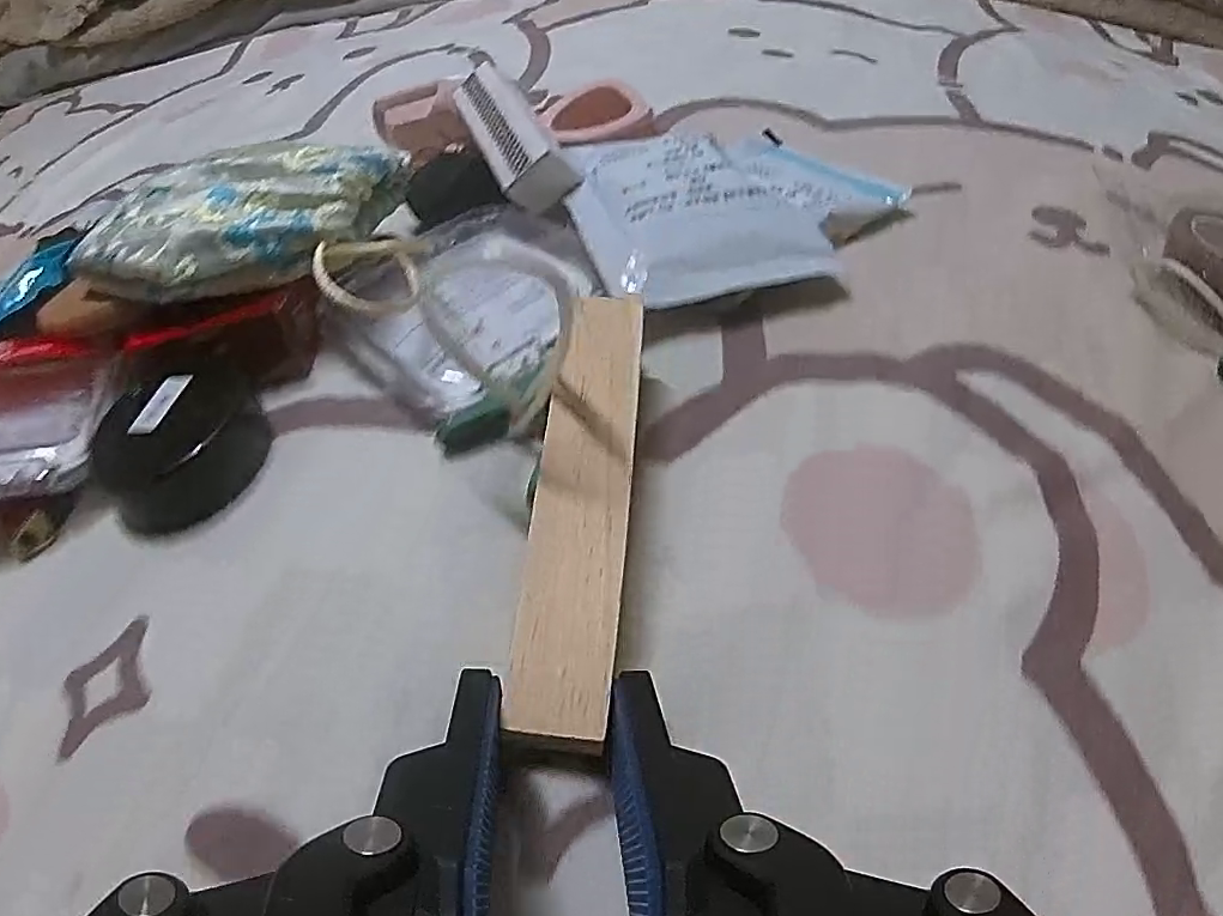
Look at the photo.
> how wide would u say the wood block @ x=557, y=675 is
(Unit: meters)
0.017 meters
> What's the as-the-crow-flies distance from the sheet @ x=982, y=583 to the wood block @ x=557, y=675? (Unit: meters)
0.084 meters
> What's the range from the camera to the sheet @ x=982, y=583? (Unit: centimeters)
12.7 centimeters
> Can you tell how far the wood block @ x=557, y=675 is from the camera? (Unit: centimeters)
11.6 centimeters
